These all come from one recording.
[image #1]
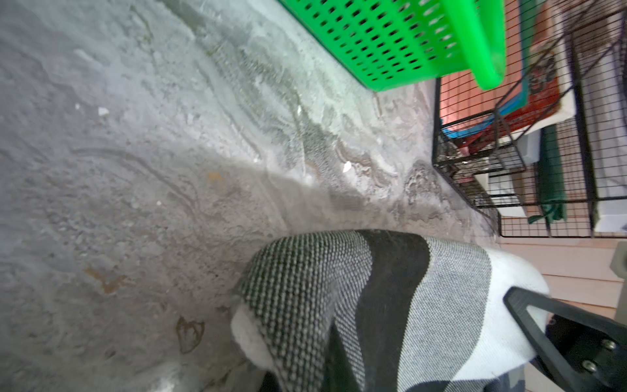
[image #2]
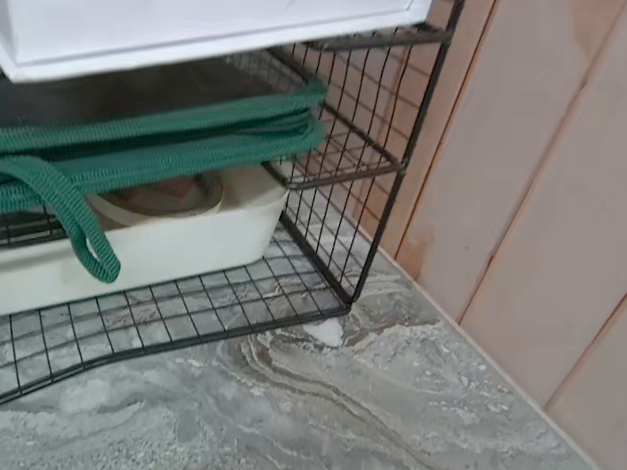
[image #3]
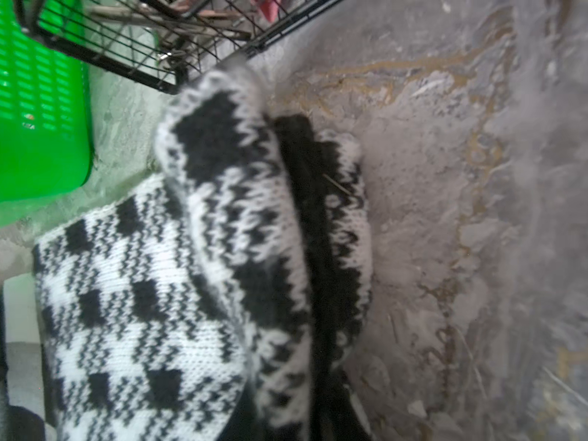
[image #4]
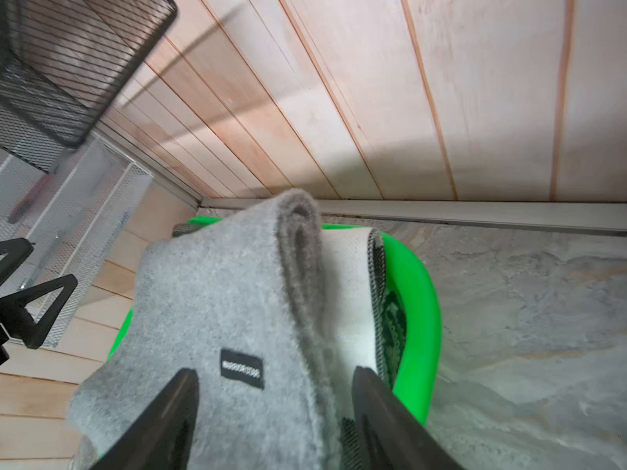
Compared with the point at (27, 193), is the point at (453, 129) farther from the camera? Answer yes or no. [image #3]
No.
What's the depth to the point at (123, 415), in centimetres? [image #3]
13.6 centimeters.
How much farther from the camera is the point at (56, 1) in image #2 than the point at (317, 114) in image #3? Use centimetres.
2.2 centimeters.
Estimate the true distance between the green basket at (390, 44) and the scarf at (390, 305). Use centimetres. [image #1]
16.5 centimeters.
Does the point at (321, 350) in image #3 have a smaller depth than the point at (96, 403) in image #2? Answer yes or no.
Yes.
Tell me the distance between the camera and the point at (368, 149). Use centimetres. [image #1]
21.4 centimeters.
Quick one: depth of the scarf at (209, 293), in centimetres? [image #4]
20.8 centimeters.
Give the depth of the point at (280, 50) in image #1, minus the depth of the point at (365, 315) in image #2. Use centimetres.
-16.7 centimeters.
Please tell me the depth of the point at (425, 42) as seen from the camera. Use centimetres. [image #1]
14.6 centimeters.
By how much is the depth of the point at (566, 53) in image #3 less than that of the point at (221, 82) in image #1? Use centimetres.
5.7 centimeters.
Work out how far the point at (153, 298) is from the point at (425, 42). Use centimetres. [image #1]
20.9 centimeters.
